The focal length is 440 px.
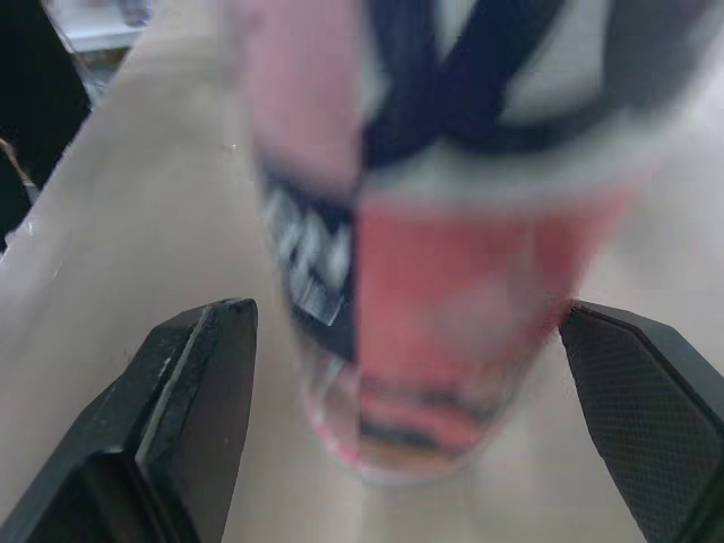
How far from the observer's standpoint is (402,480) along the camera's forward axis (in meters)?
0.12

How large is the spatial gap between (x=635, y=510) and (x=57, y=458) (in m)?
0.09

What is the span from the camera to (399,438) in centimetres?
10.2

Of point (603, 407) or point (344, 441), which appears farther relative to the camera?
point (344, 441)

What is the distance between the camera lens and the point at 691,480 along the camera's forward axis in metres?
0.06

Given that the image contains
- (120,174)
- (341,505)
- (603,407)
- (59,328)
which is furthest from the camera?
(120,174)

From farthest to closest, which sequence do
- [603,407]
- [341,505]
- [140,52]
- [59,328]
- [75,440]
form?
[140,52] → [59,328] → [341,505] → [603,407] → [75,440]

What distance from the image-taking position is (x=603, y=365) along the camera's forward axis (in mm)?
81

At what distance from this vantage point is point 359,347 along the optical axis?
77 millimetres

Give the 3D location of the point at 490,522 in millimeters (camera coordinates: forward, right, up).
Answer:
(108, 31, -61)

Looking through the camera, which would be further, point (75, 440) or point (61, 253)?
point (61, 253)

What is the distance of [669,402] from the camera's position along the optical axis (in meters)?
0.06

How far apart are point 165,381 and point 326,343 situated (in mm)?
31

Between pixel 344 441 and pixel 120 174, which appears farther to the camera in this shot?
pixel 120 174

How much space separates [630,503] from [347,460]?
0.07m

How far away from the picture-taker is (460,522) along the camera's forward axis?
10.9 centimetres

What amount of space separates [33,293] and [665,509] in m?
0.20

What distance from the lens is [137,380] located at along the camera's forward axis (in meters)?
0.06

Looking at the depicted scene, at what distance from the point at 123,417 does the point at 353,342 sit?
0.04 m

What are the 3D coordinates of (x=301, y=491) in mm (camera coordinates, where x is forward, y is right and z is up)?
(114, -16, -56)

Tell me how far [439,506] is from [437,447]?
0.056ft

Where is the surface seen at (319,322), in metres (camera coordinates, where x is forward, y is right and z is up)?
(0.082, -0.008, -0.009)

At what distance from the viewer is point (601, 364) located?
8.1 cm
